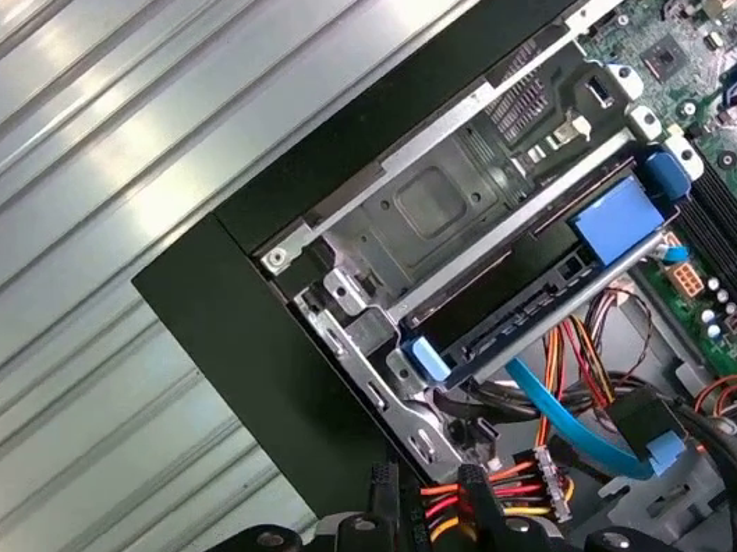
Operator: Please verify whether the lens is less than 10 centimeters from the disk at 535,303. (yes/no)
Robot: no
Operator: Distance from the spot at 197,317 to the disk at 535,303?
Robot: Roughly 11.7 centimeters in a straight line.
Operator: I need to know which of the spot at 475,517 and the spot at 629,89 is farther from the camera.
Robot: The spot at 629,89 is further away.
